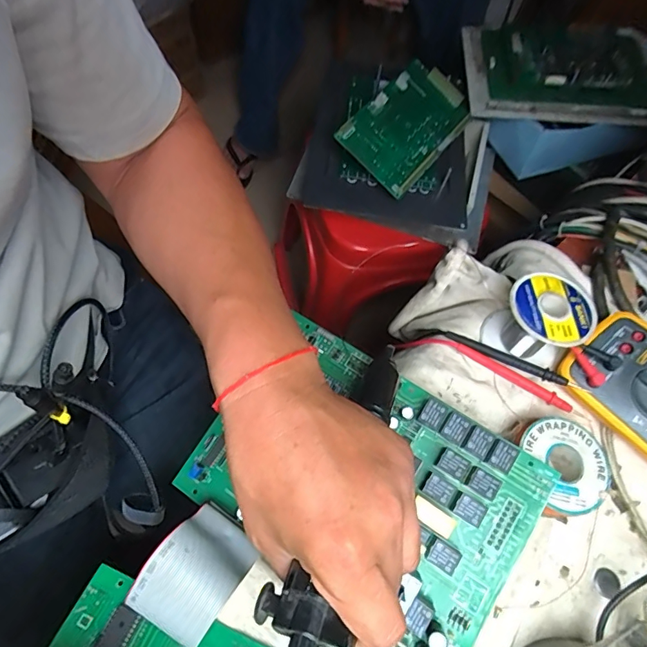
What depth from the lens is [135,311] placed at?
0.46 meters

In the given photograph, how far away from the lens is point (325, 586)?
0.19 m

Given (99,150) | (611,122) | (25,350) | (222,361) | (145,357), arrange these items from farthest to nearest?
(611,122) → (145,357) → (25,350) → (99,150) → (222,361)

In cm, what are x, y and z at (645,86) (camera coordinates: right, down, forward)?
(46.9, -34.6, 65.4)

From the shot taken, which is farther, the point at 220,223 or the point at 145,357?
the point at 145,357

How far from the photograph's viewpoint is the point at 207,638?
0.29 m

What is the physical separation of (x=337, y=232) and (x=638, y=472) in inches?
18.67

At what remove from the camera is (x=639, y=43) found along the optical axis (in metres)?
0.67

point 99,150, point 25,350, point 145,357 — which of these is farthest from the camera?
point 145,357

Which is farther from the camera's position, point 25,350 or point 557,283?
point 557,283

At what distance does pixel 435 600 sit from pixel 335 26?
147.3cm

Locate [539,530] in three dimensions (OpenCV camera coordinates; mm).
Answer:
(161, 154, 335)

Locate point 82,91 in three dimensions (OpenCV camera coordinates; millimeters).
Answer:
(-130, -125, 242)

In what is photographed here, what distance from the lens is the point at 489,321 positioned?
1.327 ft

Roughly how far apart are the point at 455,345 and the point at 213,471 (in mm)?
224

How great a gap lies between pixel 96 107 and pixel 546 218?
457 mm

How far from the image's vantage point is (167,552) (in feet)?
0.87

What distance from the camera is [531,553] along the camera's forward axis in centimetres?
32.8

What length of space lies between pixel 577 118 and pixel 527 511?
2.010 ft

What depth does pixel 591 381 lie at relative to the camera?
13.89 inches

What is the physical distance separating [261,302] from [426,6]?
1.13 metres

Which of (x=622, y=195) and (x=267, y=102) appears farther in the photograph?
(x=267, y=102)

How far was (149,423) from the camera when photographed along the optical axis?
0.45 metres
